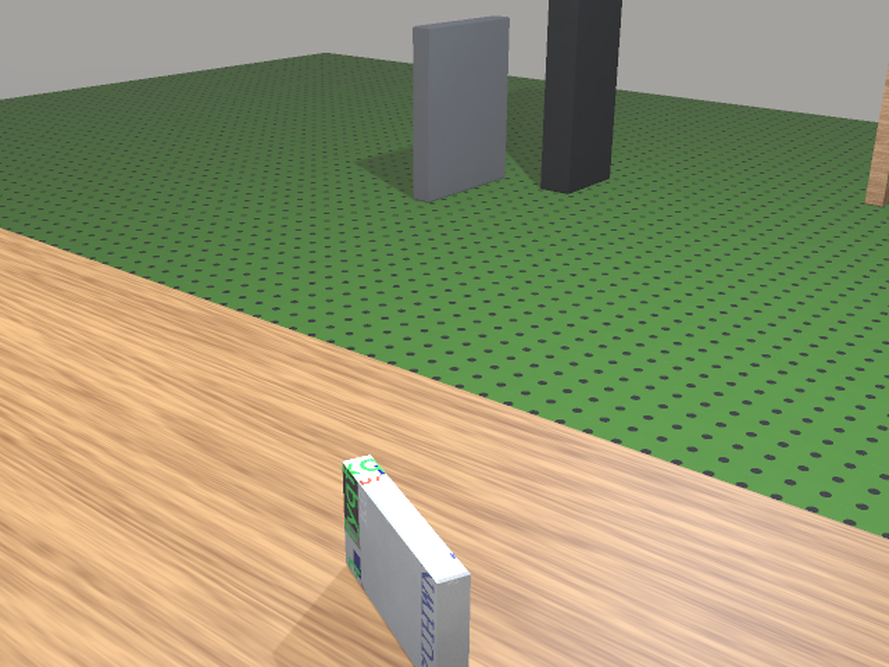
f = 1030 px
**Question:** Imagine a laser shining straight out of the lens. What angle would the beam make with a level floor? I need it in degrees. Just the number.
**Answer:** 23

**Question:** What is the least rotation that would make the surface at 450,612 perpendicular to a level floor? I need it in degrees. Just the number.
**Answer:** 0

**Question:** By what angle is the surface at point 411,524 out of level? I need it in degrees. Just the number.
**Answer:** 0

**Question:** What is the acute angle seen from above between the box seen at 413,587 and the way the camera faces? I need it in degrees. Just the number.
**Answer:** 26

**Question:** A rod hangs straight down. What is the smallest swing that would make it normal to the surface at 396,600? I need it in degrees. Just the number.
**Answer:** 90

